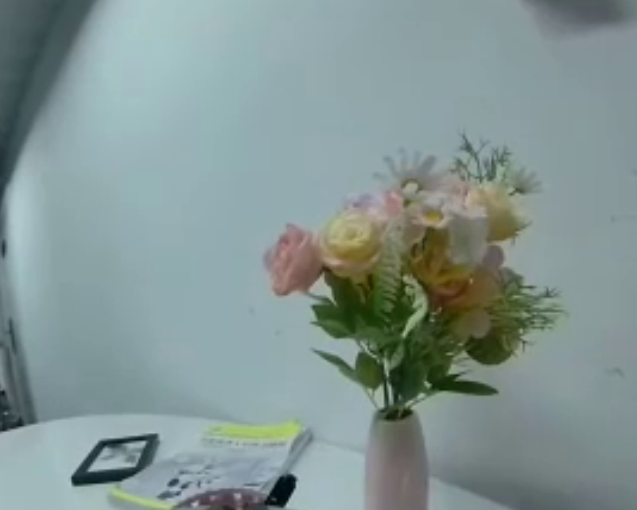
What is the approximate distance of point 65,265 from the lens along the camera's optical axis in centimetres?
130.4

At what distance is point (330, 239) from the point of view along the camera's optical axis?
0.678 ft

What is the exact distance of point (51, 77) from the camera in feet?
4.930

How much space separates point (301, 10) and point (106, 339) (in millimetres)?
1078

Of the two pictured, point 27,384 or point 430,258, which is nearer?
point 430,258

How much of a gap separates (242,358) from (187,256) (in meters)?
0.262

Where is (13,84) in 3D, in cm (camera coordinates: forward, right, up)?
(186.9, -196.6, 128.6)

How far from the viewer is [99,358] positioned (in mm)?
1093

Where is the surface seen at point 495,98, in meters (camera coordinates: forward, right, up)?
(0.405, 0.203, 0.180)

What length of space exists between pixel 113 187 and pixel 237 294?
64.2cm

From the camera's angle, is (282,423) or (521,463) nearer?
(521,463)

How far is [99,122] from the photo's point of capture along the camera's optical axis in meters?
1.066

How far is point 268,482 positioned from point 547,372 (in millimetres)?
340

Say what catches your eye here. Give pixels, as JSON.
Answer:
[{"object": "holder", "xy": [234, 499]}]

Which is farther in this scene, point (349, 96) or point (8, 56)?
point (8, 56)

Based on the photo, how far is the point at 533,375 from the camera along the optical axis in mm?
366

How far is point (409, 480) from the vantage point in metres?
0.269

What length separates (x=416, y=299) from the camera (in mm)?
196
